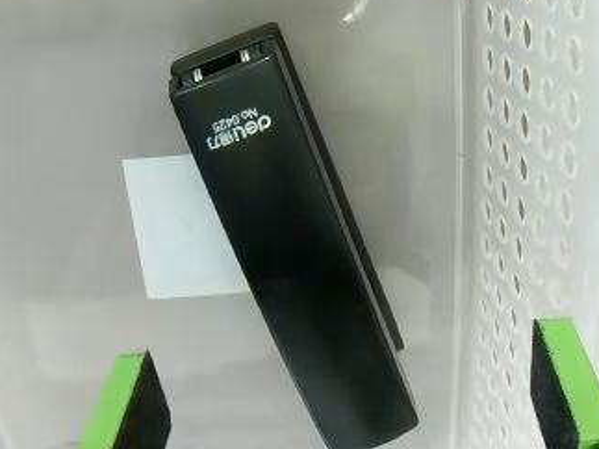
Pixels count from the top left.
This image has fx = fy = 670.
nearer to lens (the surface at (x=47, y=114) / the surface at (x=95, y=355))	The surface at (x=47, y=114).
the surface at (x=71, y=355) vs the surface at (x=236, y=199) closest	The surface at (x=236, y=199).
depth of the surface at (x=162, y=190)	20.6 cm.
